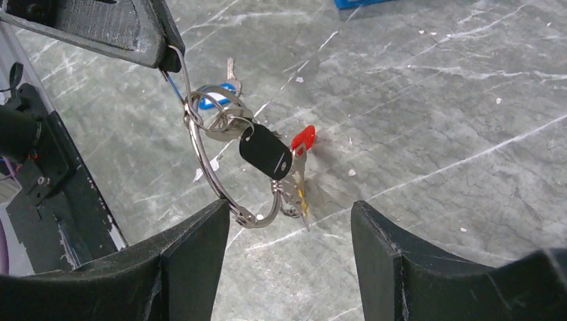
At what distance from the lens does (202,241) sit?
112 millimetres

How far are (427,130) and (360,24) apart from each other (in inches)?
5.08

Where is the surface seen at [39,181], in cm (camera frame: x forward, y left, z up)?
(42.6, 30.7, -2.6)

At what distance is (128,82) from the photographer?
0.430 m

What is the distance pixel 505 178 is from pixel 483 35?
0.126 meters

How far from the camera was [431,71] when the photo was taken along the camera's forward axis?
278 millimetres

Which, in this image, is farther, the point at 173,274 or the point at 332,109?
the point at 332,109

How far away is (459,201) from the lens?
9.54 inches

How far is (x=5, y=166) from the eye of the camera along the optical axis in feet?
1.550

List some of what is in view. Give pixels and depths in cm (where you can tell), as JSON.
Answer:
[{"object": "black-headed key", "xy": [266, 155], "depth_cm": 18.3}, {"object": "keyring", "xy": [202, 166]}, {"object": "red-headed key", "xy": [303, 138], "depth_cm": 28.6}]

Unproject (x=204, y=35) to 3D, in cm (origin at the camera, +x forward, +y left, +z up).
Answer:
(39.8, 9.4, 15.0)

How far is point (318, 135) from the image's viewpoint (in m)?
0.304

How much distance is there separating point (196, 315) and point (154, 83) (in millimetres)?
363

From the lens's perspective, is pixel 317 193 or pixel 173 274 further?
pixel 317 193

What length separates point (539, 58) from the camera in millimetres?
246

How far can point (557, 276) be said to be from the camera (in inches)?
1.24

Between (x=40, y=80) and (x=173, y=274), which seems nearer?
(x=173, y=274)
